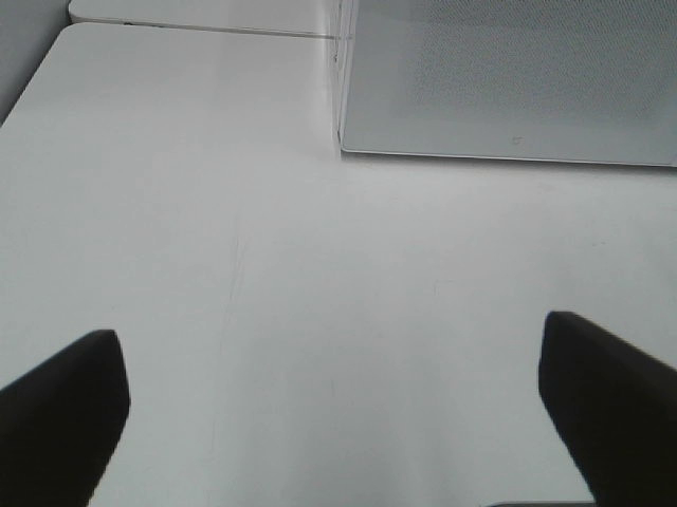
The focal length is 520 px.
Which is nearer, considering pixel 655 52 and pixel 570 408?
pixel 570 408

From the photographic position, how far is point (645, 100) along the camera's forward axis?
487 millimetres

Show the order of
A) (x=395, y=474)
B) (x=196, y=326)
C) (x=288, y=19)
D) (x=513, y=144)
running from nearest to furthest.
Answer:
1. (x=395, y=474)
2. (x=196, y=326)
3. (x=513, y=144)
4. (x=288, y=19)

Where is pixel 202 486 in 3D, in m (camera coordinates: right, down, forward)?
(-0.083, 0.158, 0.325)

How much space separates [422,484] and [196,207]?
11.63 inches

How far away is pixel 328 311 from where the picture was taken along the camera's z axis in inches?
16.26

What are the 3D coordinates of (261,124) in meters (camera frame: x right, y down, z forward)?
(-0.080, -0.114, 0.560)

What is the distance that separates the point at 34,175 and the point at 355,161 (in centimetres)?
30.5

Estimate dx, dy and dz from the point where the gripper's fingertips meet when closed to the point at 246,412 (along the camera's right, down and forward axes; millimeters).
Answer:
(-61, 92, 236)

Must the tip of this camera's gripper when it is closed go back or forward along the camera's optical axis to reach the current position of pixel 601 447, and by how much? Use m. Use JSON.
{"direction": "back", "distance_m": 0.021}

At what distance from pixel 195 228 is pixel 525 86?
1.054ft

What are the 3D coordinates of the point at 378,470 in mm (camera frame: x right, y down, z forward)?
(27, 154, 337)

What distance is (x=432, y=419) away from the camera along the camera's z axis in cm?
36.1

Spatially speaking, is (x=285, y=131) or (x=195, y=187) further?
(x=285, y=131)

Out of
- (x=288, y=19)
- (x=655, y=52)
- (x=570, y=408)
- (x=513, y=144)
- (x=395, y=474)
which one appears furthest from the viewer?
(x=288, y=19)

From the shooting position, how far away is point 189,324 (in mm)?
398

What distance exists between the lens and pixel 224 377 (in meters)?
0.372

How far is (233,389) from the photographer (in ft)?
1.204

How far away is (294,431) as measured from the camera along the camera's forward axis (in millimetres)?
350

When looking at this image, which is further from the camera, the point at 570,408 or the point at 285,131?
the point at 285,131

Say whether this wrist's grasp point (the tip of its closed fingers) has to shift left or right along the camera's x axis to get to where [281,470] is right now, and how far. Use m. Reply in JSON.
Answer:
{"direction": "left", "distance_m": 0.035}

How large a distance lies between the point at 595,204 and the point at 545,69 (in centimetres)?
14.2

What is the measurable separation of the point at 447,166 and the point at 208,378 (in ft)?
1.019

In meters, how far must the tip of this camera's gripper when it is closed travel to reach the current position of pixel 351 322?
0.290

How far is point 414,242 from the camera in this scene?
0.465 meters

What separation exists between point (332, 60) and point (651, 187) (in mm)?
380

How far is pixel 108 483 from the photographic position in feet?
1.060
